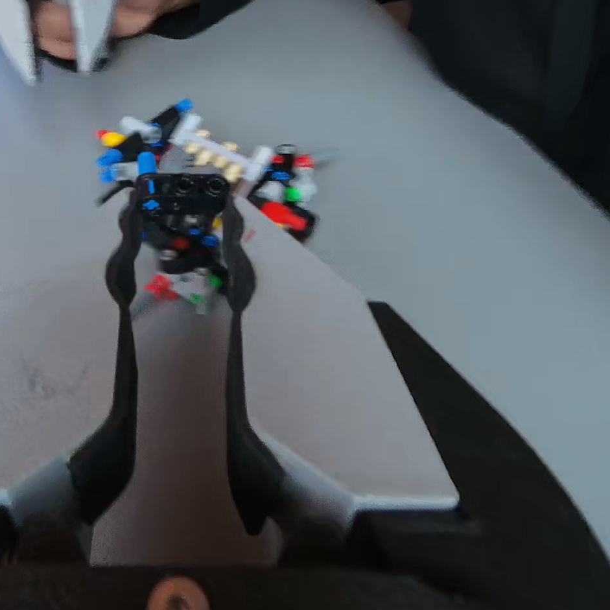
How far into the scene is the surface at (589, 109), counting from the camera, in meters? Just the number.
0.268
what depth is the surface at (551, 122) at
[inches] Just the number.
11.2
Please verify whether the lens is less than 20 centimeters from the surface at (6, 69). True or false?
False
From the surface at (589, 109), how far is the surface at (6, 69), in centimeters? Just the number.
32.0
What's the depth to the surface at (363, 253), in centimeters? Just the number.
24.1
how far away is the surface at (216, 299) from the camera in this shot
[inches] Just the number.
8.5
